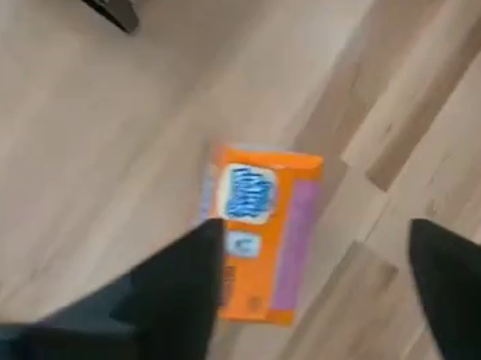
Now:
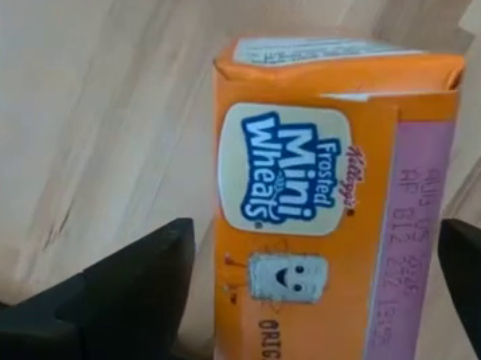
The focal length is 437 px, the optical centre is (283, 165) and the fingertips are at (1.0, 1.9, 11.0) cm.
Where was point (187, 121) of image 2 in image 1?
[159, 194]
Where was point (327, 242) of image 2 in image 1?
[261, 227]
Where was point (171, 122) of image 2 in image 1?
[147, 196]
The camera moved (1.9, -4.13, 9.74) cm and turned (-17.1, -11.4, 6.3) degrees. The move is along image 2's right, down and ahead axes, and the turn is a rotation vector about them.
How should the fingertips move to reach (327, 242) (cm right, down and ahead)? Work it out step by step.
In image 1: (261, 227)
Lens distortion: small
Without the rotation = (261, 227) rotated by (17.1, 11.4, -6.3) degrees = (349, 93)
Disparity in y = 93 - 242 = -149 px
Pixels from centre = 93 - 165 = -72 px
Depth = (focal length × move down - pixels from centre × move ahead) / disparity = (437 × (-4.13) - (-72) × 9.74) / (-149) = (-1804.81 - (-701.28)) / (-149) = -1103.53 / (-149) = 7.4 cm
Right of the camera = (x - centre x) × depth / focal length = (327 - 283) × 7.4 / 437 = 0.7 cm
Down from the camera = (y - centre y) × depth / focal length = (242 - 165) × 7.4 / 437 = 1.3 cm
From the fingertips = (right, down, depth) - fingertips = (0.7, 1.3, 7.4) - (1.0, 1.9, 11.0) = (-0.3, -0.6, -3.6) cm
Would the fingertips close on that exact spot? maybe
